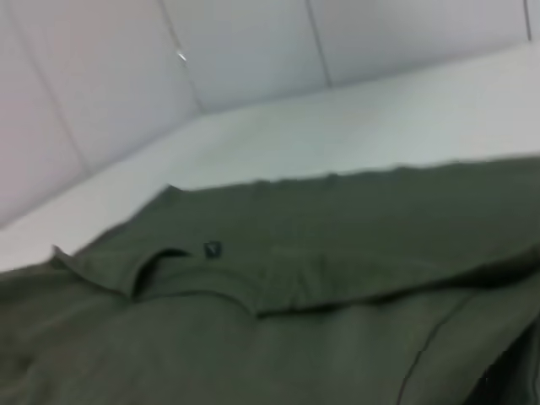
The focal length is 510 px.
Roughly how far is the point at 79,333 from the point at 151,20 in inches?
38.86

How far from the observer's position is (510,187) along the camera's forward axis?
43.8 cm

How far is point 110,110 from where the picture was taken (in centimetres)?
113.9

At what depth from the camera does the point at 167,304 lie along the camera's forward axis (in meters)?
0.430

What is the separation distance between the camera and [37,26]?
1.006 m

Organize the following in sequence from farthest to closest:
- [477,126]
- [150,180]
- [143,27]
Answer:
[143,27] → [150,180] → [477,126]

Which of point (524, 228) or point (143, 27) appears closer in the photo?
point (524, 228)

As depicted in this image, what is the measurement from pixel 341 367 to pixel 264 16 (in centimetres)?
97.0

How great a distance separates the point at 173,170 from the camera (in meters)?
0.898

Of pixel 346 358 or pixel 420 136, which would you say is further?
pixel 420 136

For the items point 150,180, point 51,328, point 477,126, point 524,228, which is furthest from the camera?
point 150,180

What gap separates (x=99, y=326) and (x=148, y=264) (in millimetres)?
87

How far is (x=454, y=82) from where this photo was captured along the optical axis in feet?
2.739

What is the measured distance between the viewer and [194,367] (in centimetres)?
34.1

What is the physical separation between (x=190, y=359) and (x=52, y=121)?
32.44 inches

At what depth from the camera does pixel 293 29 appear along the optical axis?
1102 mm

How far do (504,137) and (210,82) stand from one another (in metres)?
0.875

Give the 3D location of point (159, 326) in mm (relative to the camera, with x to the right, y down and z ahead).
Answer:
(-90, 96, 399)

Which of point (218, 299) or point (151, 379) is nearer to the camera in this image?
point (151, 379)

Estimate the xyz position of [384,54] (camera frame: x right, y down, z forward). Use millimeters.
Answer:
(219, -300, 1029)

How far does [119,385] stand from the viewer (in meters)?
0.350

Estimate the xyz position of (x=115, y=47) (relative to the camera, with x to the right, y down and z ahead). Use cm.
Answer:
(-35.8, -35.2, 115.6)

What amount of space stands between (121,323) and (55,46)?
804 mm
